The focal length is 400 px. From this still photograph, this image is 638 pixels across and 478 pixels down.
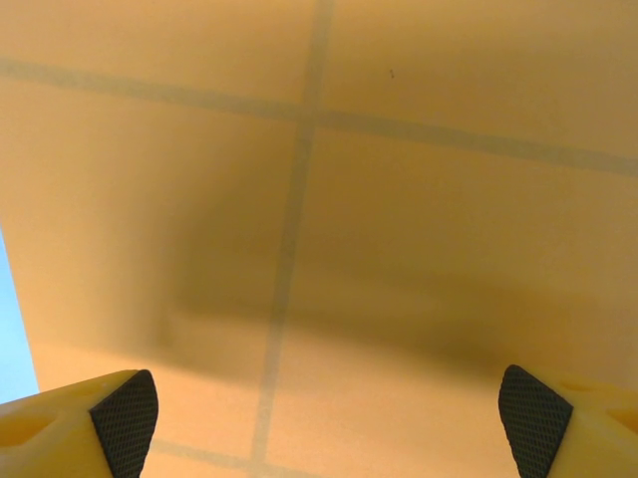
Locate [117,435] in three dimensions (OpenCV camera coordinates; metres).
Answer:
(-0.040, 0.039, 0.078)

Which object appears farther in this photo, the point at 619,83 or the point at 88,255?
the point at 88,255

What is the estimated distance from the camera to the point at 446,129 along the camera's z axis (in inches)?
3.61

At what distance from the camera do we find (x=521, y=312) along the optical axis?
0.099 metres

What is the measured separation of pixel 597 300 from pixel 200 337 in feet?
0.338

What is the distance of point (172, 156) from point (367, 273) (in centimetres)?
5.7

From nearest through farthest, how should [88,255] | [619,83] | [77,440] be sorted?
[77,440], [619,83], [88,255]

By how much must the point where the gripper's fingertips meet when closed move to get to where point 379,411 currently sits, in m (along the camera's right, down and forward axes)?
(0.015, 0.012, 0.015)

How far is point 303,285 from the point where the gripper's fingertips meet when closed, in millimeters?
26

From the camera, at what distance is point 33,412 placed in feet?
0.230

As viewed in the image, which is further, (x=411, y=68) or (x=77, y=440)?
(x=411, y=68)

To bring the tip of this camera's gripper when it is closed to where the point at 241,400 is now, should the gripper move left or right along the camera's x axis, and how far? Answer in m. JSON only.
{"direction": "left", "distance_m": 0.024}

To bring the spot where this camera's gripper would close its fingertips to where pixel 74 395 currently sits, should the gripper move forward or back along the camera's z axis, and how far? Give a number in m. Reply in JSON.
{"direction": "back", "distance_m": 0.017}

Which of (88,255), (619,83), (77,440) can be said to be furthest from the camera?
(88,255)

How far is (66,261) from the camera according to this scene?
0.108m

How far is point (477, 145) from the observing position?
0.092 m

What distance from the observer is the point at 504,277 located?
97 millimetres

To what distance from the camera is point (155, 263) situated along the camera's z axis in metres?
0.106

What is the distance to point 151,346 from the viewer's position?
0.364 ft

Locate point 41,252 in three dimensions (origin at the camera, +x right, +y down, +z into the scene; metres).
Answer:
(-0.077, 0.003, 0.109)

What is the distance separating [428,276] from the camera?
0.325 ft

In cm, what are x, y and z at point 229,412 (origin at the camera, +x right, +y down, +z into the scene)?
(-2.6, 4.9, 11.3)

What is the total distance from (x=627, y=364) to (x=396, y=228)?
6.8 cm

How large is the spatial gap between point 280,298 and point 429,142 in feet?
0.176

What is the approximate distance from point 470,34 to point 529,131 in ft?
0.085

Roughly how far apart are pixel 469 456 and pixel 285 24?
0.122 meters

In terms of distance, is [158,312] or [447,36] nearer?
[447,36]
